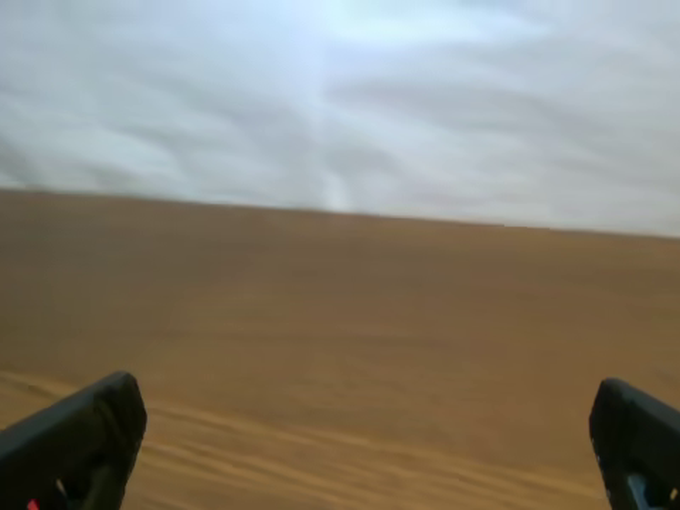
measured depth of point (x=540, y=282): 48.6 centimetres
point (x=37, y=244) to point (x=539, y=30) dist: 67.8 centimetres
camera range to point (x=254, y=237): 62.0 centimetres
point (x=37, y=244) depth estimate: 63.4 centimetres
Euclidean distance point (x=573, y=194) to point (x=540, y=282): 16.3 centimetres
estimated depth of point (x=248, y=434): 33.1 centimetres
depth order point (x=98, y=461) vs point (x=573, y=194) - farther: point (x=573, y=194)
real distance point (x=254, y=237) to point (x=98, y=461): 54.1 centimetres
